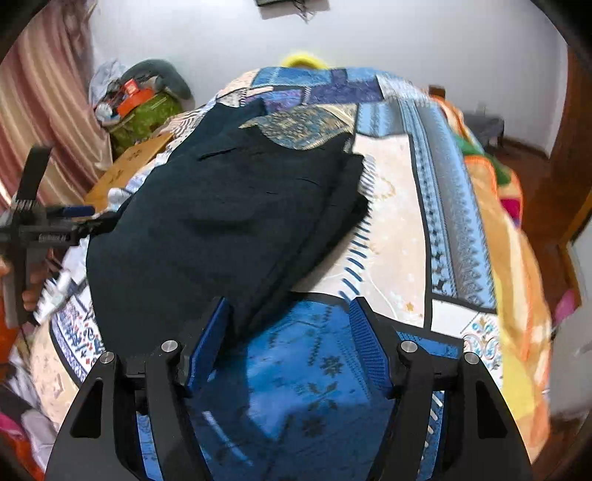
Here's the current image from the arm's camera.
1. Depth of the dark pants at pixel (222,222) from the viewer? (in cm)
approximately 16.3 centimetres
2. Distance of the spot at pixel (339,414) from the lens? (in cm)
approximately 9.2 centimetres
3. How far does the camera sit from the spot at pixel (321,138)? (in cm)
approximately 33.6 centimetres
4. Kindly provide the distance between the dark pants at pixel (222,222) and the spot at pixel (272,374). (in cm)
approximately 10.9 centimetres
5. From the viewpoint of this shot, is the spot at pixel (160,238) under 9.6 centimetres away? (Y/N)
N
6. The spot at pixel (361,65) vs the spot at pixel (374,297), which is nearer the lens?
the spot at pixel (374,297)
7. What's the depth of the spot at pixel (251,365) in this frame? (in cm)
approximately 11.2 centimetres
